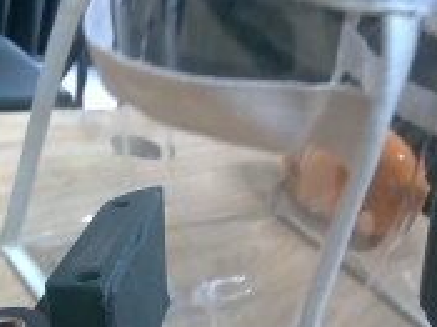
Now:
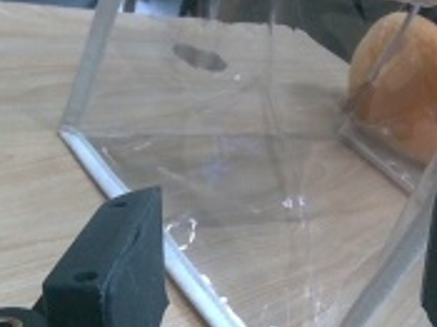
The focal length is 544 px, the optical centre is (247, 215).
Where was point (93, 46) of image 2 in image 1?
[25, 170]
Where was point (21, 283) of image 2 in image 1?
out of view
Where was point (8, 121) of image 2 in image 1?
out of view
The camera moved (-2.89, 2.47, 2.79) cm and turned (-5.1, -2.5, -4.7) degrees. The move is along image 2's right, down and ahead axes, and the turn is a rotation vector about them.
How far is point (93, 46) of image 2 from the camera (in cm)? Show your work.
Match in image 1: (25, 170)
Lens distortion: small
With the camera's turn undone = (25, 170) rotated by (5.1, 2.5, 4.7) degrees = (56, 105)
Parallax in y = 105 − 46 = 59 px
Pixels from centre = 105 − 215 = -110 px
Depth = (focal length × move down − pixels from centre × move ahead) ÷ parallax = (544 × 2.47 − (-110) × 2.79) ÷ 59 = (1343.68 − (-306.9)) ÷ 59 = 1650.58 ÷ 59 = 28.0 cm
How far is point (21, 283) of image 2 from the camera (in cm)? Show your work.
Match in image 1: out of view, so can't triangulate
Depth ≈ 21.2 cm
